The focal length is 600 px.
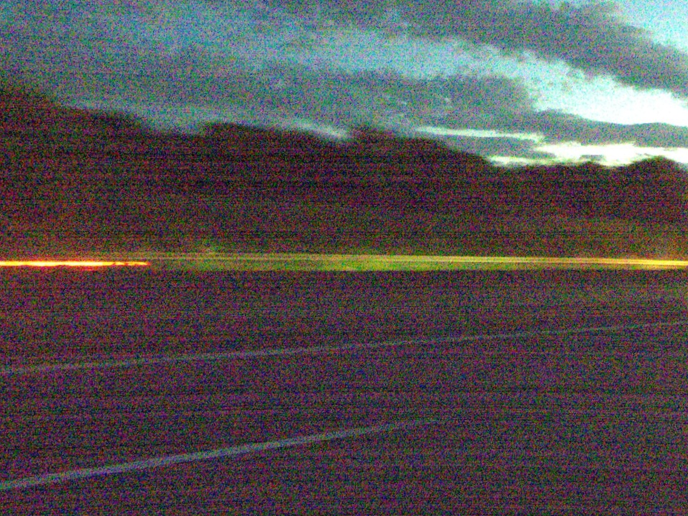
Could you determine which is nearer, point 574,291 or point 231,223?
point 574,291

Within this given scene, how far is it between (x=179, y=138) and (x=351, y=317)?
33211 millimetres

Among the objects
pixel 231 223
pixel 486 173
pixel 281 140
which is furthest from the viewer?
pixel 486 173

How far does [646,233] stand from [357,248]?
27.7 meters

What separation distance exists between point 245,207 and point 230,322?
2748 cm

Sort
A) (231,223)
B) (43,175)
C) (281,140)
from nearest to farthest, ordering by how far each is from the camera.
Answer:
1. (43,175)
2. (231,223)
3. (281,140)

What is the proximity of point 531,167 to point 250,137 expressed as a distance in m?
25.5

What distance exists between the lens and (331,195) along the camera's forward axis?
44407 mm

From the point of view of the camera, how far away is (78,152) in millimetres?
34146

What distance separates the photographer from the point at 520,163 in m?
54.8

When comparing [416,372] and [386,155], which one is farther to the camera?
[386,155]

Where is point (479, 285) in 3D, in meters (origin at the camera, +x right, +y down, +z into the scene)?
(2.64, 0.52, 11.32)

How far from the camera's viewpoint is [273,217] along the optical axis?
3596 cm

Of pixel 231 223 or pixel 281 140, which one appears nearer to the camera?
pixel 231 223

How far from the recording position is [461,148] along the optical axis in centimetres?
4871

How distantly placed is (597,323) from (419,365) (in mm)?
5760

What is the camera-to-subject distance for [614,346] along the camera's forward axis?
8760mm

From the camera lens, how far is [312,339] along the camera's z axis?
9123mm

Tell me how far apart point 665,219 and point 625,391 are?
2151 inches

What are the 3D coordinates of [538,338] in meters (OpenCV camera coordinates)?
(3.20, 1.28, 9.47)

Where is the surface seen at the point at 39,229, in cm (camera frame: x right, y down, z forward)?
(-1422, -130, 3070)

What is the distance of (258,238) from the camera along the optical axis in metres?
34.4

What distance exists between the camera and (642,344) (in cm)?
894
